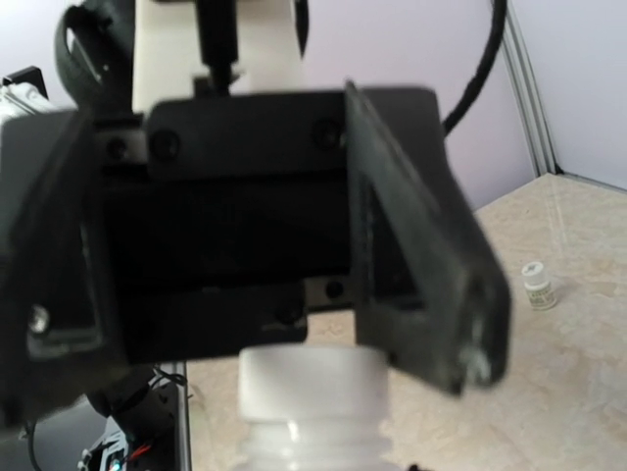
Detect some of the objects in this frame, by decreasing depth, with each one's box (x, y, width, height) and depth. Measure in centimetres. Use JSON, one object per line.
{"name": "white plastic bottle", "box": [521, 261, 36, 49], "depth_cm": 53.1}
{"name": "white plastic bottle", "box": [235, 345, 165, 126], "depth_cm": 7.9}

